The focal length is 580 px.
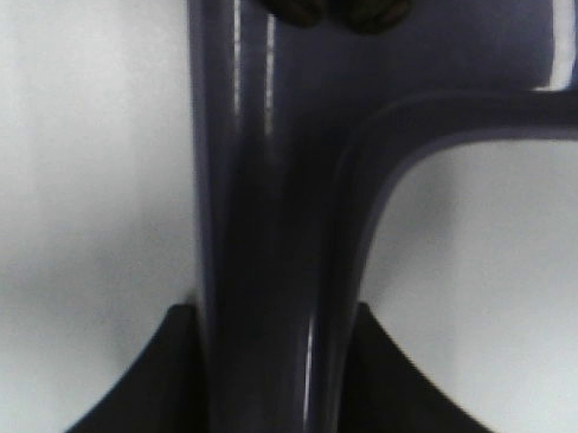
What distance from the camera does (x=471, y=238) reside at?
0.122 m

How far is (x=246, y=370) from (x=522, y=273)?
0.061 meters

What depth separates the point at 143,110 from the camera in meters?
0.104

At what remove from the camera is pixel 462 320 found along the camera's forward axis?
0.428 ft

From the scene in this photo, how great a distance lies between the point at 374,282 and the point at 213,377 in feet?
0.128

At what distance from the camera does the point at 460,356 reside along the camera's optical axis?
13.4 cm

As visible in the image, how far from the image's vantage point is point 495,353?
0.442ft

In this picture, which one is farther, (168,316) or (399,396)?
(168,316)

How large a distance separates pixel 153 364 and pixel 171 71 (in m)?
0.050

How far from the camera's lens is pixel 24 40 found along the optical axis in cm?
9.9

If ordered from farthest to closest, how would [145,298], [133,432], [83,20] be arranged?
[145,298] > [83,20] > [133,432]

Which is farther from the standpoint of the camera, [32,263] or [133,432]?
[32,263]

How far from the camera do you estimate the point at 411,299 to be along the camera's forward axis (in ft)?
0.418

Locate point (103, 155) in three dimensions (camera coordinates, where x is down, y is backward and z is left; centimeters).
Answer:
(-1.1, -10.7, 3.4)

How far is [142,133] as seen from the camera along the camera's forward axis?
10.6cm

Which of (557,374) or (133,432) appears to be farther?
(557,374)

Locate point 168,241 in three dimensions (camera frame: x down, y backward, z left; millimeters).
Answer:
(5, -115, 24)

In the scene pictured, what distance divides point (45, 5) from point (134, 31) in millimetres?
15

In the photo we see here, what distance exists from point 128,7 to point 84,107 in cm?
1.9

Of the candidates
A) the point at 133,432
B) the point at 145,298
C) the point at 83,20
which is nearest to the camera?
the point at 133,432

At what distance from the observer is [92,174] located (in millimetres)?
108

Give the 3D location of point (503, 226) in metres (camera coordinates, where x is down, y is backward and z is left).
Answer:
(0.002, -0.122, -0.044)
